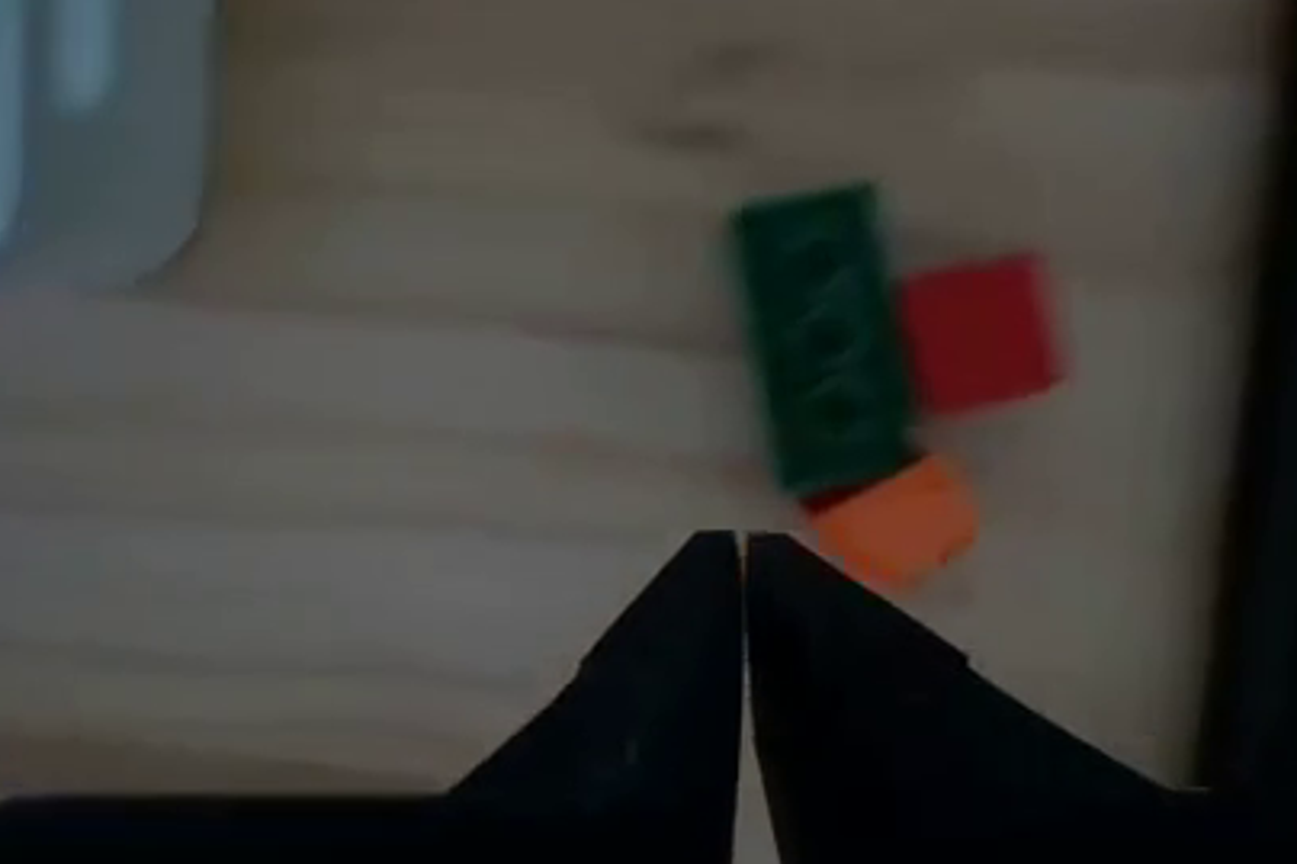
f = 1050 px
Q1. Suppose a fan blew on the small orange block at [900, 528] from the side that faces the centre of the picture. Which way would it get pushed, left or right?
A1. right

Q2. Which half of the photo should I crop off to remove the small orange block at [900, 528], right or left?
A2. right

